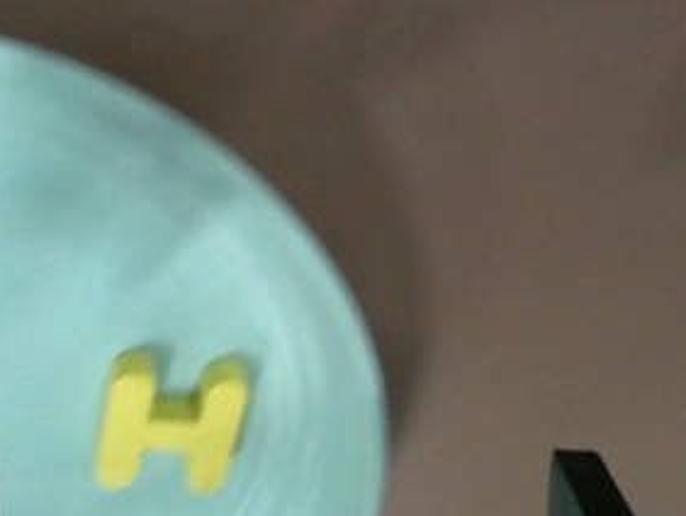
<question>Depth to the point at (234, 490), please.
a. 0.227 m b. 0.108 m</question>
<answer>a</answer>
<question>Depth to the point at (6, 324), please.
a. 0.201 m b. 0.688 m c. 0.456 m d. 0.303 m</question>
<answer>a</answer>
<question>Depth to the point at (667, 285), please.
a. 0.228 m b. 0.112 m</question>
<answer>a</answer>
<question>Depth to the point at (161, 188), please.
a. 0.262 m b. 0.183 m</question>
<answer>b</answer>
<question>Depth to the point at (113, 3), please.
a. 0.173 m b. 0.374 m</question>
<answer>a</answer>
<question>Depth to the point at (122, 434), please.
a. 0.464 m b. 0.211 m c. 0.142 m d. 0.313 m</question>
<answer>b</answer>
